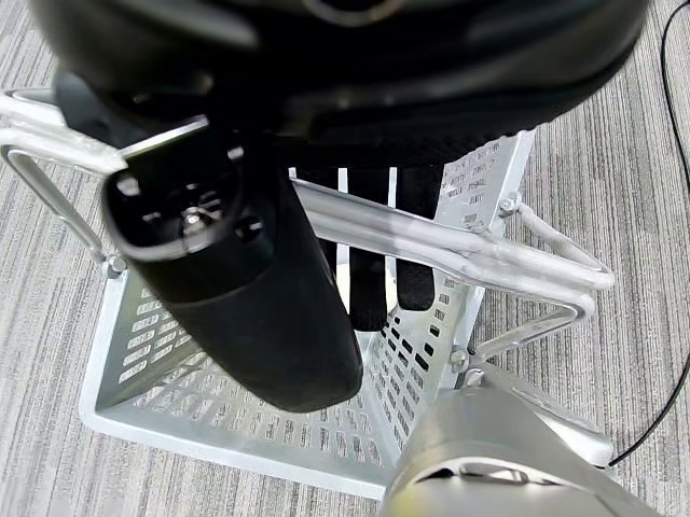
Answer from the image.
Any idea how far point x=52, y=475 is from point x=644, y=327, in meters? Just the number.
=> 1.17
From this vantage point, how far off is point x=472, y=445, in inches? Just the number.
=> 5
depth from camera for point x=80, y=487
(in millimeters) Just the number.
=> 619
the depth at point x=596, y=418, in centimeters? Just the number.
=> 57
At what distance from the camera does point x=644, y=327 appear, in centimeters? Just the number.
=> 59
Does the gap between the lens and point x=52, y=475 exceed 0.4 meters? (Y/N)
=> Y
